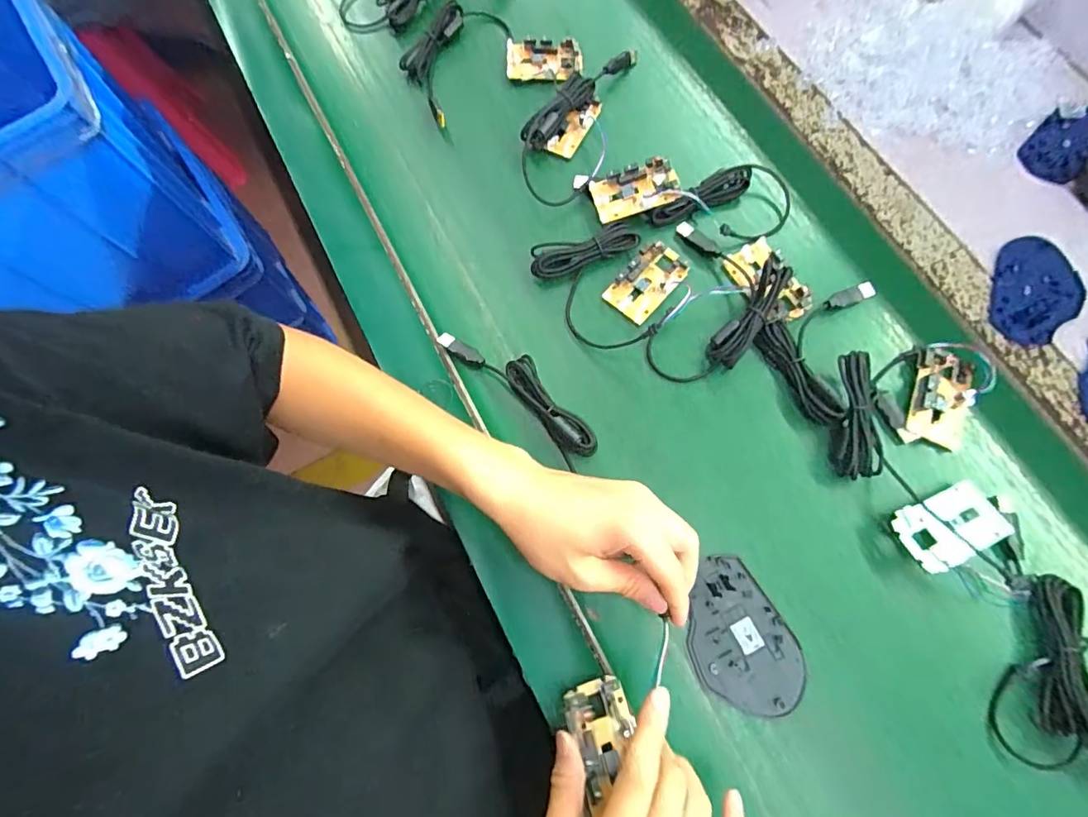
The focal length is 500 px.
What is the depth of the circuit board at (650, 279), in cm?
45.1
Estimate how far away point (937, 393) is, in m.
0.396
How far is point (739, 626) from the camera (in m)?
0.362
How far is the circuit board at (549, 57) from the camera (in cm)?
52.7
